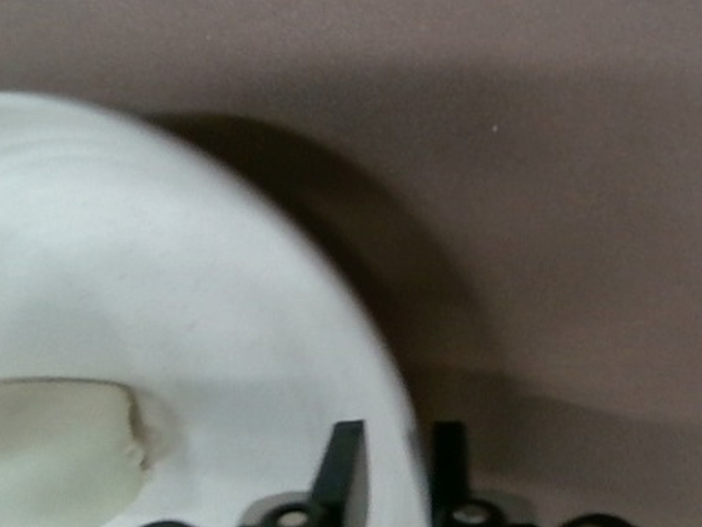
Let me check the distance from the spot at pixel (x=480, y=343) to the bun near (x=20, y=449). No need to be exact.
I get 0.12 m.
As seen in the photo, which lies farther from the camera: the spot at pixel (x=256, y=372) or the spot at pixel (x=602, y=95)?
The spot at pixel (x=256, y=372), by depth.
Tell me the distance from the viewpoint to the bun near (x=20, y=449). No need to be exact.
The bun near (x=20, y=449) sits about 0.19 m away.
